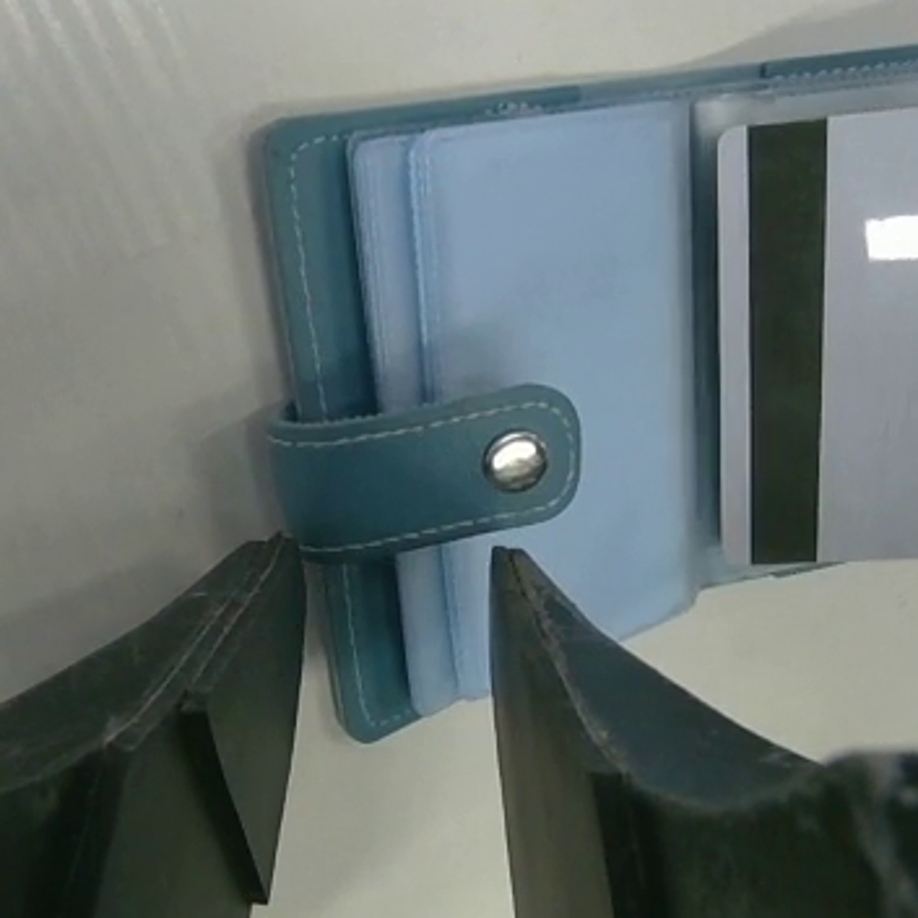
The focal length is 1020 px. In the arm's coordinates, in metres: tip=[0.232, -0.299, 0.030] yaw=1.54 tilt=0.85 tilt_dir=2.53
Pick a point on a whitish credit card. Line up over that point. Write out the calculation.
Whitish credit card: pixel (893, 334)
Where the gripper would land: (390, 557)
Gap right in the image ≈ 0.096 m
Gap up in the image ≈ 0.029 m
Image right, in the arm's axes = (cos(yaw), sin(yaw)) = (cos(1.54), sin(1.54)) = (0.031, 1.000)
Image up, in the arm's axes = (-sin(yaw), cos(yaw)) = (-1.000, 0.031)
Move = gap right · image right + gap up · image up = 0.096 · (0.031, 1.000) + 0.029 · (-1.000, 0.031) = (-0.026, 0.097) m
Goal = tip + move = (0.232, -0.299) + (-0.026, 0.097) = (0.206, -0.202) m
Distance to move = √((-0.026)² + 0.097²) = 0.100 m
Lined up already (within 0.02 m)? 0.100 ≥ 0.02, so no
